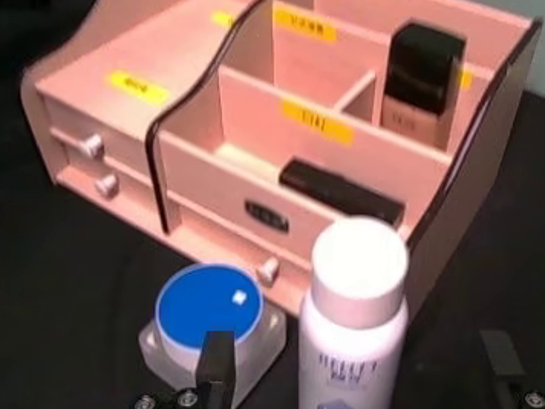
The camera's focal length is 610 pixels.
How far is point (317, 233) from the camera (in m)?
0.32
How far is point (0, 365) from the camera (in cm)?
33.3
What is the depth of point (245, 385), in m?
0.32
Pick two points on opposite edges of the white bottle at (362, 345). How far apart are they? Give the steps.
Actual size ≈ 4.0 cm
Opposite edges: (300, 333), (399, 353)
Size in the image = √((399 − 300)² + (353 − 333)²) = 101 px
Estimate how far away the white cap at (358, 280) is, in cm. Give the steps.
Actual size ≈ 4.2 cm
Opposite edges: (357, 328), (361, 216)
Size in the image = √((361 − 357)² + (328 − 216)²) = 112 px
Distance = focal length × actual size ÷ size in the image = 610 × 4.2 ÷ 112 = 22.9 cm
